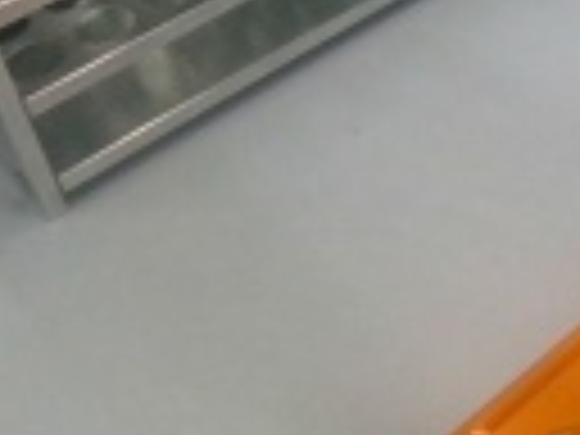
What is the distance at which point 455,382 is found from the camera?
23.6 cm

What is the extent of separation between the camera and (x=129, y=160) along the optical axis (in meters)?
0.310

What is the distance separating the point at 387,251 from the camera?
0.268m

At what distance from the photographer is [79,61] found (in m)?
0.278

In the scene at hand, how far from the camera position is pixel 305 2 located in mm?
319

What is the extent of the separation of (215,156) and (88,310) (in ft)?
0.212

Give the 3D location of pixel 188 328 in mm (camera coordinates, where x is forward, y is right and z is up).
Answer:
(259, -27, -29)

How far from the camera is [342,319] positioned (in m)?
0.254

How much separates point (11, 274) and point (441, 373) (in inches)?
4.97

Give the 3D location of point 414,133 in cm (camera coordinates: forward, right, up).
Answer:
(29.9, 3.8, 2.6)

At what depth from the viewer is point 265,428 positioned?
0.235 m

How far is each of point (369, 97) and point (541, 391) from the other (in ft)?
0.513

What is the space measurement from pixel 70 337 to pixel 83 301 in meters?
0.012

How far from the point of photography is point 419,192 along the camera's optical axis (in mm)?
281

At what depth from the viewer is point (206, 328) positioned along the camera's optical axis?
25.8cm

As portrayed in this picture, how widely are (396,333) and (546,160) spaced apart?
0.073 meters

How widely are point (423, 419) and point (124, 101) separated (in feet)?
0.433

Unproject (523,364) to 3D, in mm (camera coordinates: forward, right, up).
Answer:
(236, 56, -35)
